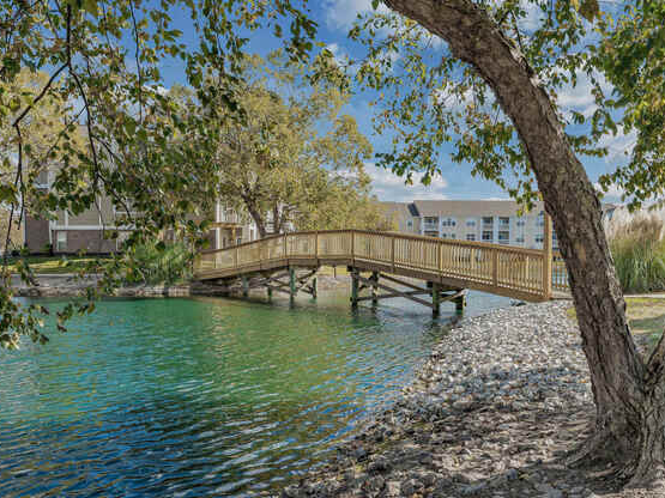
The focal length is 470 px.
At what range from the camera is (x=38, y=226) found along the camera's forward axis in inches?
1516

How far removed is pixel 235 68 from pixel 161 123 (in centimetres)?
76

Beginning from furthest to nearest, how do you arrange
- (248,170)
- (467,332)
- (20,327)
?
(248,170) → (467,332) → (20,327)

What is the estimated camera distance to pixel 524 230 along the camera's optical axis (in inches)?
2758

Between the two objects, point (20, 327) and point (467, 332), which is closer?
point (20, 327)

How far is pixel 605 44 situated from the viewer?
4322 millimetres

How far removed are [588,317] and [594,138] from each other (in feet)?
7.37

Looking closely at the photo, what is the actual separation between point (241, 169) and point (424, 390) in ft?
58.8

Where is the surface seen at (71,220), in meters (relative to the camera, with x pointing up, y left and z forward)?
(2.17, 20.06, 36.85)

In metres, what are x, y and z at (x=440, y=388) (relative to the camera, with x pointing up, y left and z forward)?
(-1.84, -1.42, 6.19)

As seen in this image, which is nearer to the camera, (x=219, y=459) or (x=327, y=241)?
(x=219, y=459)

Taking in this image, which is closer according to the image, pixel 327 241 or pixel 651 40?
pixel 651 40

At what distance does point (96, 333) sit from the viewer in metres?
11.9

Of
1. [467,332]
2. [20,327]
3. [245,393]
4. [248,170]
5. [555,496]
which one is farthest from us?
[248,170]

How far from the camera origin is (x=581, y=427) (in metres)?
3.58

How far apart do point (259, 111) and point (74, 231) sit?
76.7 ft

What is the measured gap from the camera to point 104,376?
8.03 metres

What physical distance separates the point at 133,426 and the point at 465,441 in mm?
3968

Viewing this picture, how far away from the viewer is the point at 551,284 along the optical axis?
1221cm

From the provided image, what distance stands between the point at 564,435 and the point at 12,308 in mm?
3935

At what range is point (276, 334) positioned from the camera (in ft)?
38.8

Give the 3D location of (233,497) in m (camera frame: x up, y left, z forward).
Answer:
(-2.07, 0.82, 3.95)

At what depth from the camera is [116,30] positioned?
3.40 metres
